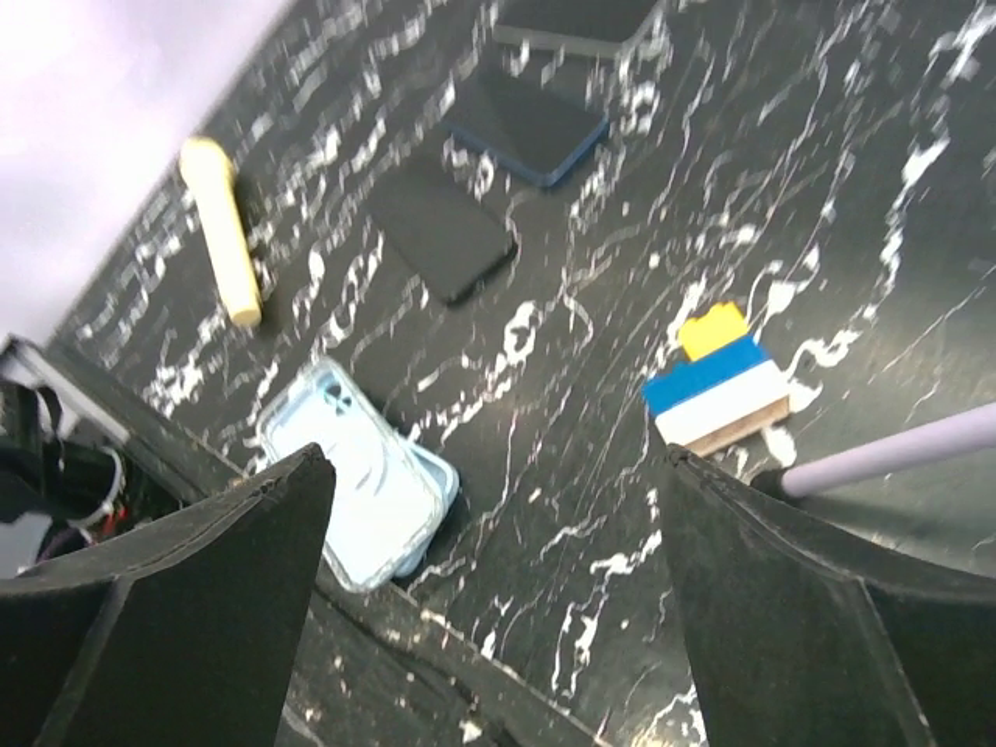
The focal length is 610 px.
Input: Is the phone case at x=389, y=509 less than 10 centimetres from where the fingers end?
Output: no
